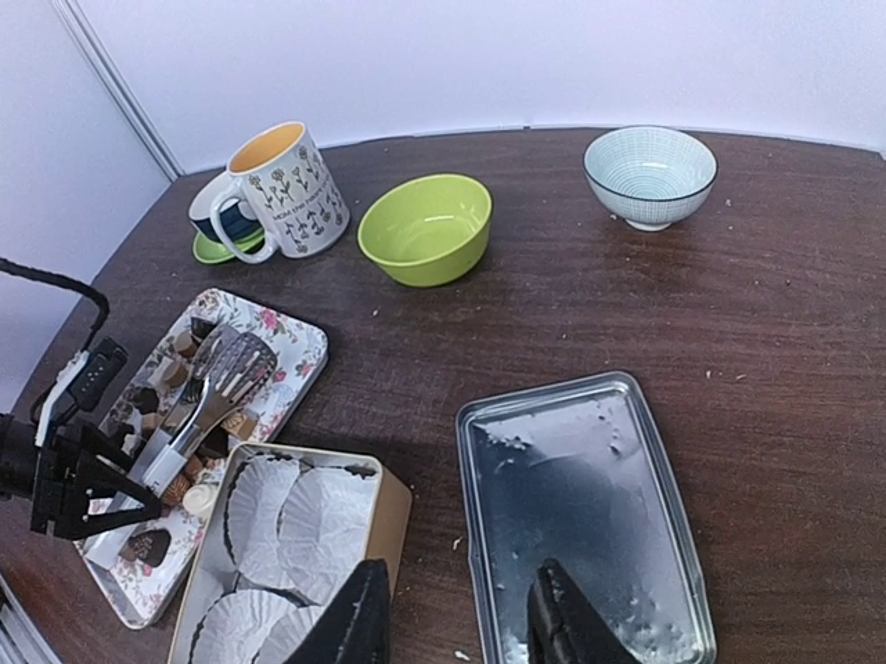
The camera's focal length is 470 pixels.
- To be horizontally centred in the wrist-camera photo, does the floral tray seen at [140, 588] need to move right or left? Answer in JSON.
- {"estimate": "right"}
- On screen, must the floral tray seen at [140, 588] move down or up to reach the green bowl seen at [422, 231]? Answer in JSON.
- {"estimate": "up"}
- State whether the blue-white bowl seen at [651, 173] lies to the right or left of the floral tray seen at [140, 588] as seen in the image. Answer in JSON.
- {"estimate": "right"}
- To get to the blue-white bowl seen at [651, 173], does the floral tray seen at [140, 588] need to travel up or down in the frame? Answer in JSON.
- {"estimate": "up"}
